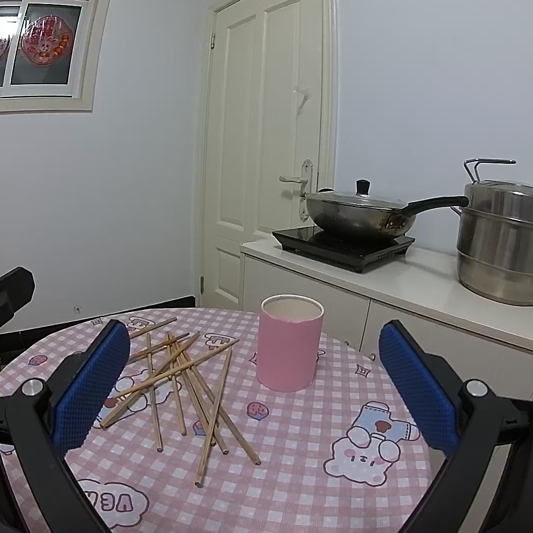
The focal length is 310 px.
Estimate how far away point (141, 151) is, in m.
1.649
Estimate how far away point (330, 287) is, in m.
0.643
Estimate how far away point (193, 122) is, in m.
1.813
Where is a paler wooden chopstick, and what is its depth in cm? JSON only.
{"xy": [213, 421], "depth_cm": 29.4}
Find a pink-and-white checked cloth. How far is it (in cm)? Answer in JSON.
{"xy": [342, 476], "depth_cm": 22.8}
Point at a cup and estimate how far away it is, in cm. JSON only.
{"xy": [289, 335], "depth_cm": 35.0}
